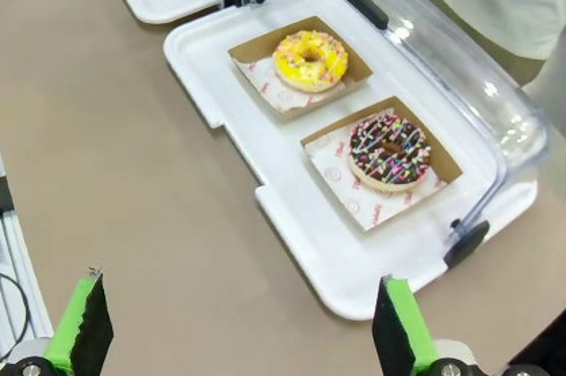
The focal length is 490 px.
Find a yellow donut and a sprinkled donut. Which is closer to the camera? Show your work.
Yellow donut: pixel (312, 60), depth ≈ 62.1 cm
Sprinkled donut: pixel (390, 150), depth ≈ 51.9 cm
Comparison: 51.9 < 62.1
Closer to the camera: sprinkled donut
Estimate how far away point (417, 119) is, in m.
0.543
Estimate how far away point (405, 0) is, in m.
0.424
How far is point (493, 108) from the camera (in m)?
0.361
